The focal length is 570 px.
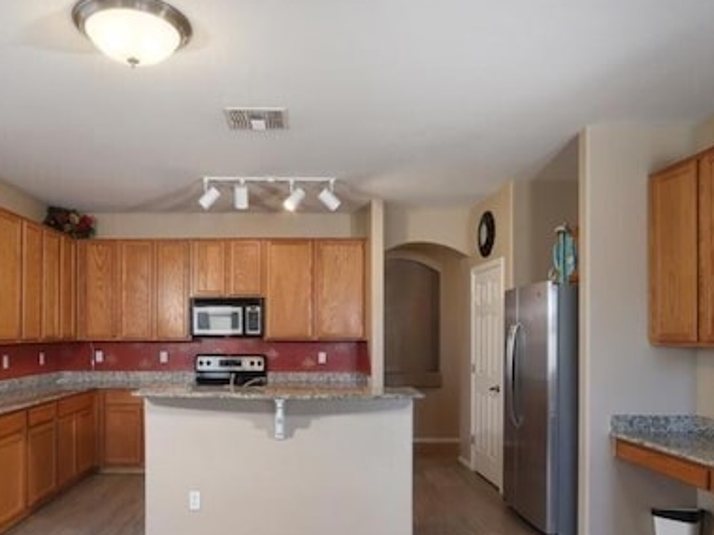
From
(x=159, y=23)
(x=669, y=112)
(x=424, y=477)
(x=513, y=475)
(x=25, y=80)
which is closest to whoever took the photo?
(x=159, y=23)

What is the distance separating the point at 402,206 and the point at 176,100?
10.4ft

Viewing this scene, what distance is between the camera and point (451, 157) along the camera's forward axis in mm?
4353

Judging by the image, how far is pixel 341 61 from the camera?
2.80m

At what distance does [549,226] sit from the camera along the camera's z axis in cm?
509

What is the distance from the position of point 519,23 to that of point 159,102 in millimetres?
1908

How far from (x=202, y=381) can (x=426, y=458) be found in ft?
8.58

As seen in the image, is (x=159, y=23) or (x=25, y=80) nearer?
(x=159, y=23)

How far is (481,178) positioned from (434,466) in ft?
9.87

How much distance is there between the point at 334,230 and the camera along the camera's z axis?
614 cm

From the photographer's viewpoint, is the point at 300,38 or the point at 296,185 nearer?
the point at 300,38

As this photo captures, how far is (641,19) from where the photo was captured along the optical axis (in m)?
2.56

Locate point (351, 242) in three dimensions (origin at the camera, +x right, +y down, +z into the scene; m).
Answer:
(-0.08, -0.24, 5.84)

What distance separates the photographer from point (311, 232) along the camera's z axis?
20.1 ft

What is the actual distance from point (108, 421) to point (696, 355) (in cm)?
503

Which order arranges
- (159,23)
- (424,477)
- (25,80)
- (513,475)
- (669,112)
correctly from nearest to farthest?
(159,23)
(25,80)
(669,112)
(513,475)
(424,477)

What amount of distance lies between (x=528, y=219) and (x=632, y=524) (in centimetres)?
248

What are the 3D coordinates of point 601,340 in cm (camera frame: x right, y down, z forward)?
(153, 47, 371)

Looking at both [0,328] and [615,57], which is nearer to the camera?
[615,57]

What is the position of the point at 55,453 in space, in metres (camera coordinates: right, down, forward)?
(-2.55, 1.57, 4.45)

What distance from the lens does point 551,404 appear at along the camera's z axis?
12.7ft

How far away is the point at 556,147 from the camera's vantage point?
13.8ft

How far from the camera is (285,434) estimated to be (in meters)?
3.54
